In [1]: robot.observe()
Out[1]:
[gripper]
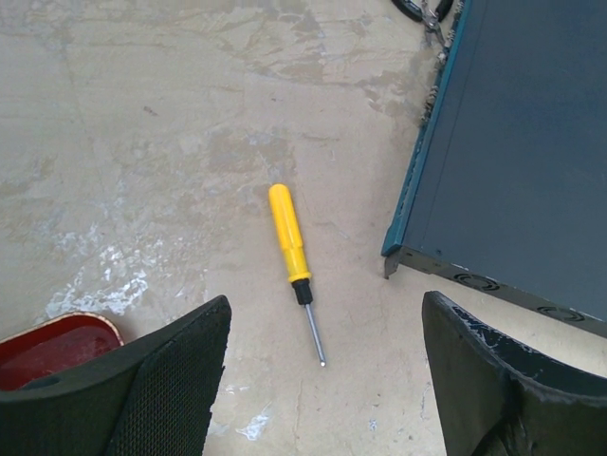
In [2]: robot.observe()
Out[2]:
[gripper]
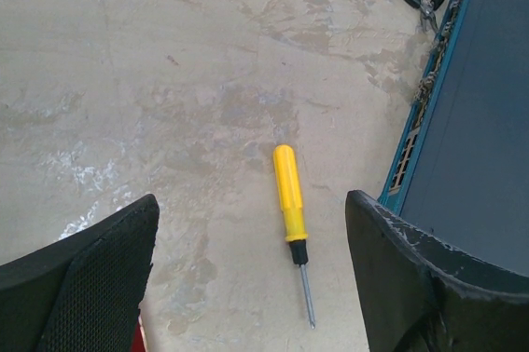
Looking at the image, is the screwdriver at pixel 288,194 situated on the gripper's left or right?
Right.
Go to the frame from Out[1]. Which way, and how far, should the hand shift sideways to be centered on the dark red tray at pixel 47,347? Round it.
Left: 8 in.
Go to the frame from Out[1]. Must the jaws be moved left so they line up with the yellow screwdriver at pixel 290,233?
Yes.
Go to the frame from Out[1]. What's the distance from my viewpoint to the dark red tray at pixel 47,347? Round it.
Roughly 11 in.
